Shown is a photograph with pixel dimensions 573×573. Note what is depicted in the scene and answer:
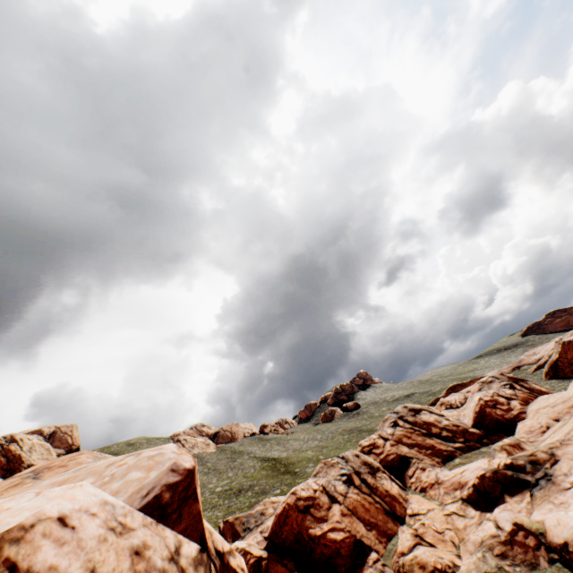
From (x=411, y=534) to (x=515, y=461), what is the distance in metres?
11.3

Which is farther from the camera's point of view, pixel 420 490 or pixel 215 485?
pixel 215 485

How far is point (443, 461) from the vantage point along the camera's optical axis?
3547 cm

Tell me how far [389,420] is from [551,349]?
41756 millimetres

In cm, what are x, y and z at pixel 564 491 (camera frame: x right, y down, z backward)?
(1992, 1466, -2053)

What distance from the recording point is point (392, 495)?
95.3 feet

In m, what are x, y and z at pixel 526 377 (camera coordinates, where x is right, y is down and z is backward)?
(47.33, 17.89, -56.41)

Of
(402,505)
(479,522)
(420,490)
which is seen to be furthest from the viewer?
(420,490)

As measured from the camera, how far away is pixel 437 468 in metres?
32.6

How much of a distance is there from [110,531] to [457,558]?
987 inches

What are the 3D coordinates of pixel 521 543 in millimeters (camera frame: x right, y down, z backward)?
(15214, 16663, -18547)

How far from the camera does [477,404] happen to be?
40.1 metres

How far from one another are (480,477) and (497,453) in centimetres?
530

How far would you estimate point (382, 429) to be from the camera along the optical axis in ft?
139

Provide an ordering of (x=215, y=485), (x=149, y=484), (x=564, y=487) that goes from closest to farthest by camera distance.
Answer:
(x=149, y=484) < (x=564, y=487) < (x=215, y=485)

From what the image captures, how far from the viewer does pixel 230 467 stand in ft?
202

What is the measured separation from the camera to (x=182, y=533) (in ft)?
36.0

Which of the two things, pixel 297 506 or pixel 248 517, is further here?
pixel 248 517

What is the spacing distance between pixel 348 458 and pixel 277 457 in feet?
101

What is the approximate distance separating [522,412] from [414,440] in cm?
1441

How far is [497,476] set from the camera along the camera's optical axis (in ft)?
80.9

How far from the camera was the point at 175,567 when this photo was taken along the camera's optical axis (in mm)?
7074

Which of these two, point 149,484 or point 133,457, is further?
point 133,457
